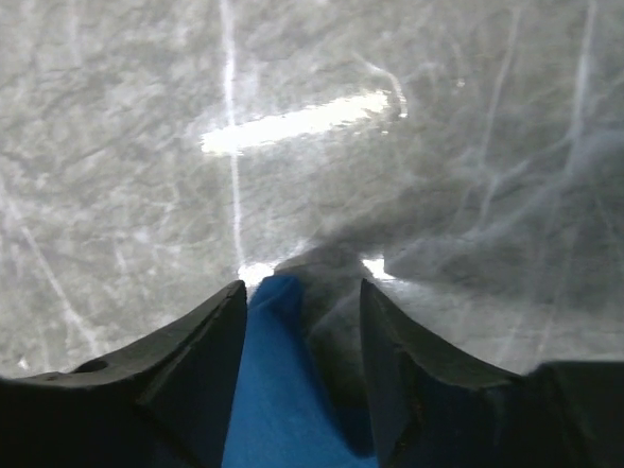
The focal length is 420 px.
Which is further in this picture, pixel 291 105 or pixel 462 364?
pixel 291 105

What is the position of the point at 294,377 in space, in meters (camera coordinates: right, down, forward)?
(-0.006, 0.051, 0.148)

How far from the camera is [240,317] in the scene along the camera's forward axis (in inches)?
5.39

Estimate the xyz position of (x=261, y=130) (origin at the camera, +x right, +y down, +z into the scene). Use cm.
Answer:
(-1.9, -4.0, 16.0)

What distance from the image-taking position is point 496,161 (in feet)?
0.431

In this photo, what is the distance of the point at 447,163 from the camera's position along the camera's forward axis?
13.7 cm

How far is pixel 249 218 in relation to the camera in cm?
17.6

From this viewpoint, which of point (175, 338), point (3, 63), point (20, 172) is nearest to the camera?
point (175, 338)

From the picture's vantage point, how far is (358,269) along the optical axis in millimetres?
164

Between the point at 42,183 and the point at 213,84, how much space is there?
124 mm

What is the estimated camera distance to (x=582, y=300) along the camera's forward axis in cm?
13.5

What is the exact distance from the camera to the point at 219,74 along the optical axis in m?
0.159

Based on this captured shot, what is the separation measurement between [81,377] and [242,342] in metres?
0.081

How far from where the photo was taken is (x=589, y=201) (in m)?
0.125

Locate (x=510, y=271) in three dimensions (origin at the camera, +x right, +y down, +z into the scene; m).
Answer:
(0.068, 0.013, 0.141)

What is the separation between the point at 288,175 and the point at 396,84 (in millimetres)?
52

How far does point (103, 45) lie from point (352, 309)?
15.2cm

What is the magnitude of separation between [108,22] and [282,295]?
13.1 centimetres

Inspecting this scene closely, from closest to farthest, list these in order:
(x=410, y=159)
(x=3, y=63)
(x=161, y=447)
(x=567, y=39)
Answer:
(x=161, y=447) → (x=567, y=39) → (x=410, y=159) → (x=3, y=63)

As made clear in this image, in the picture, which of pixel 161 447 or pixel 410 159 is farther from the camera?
pixel 410 159

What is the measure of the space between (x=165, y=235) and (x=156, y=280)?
29 millimetres

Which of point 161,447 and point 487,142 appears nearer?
point 161,447

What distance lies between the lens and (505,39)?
0.391 feet
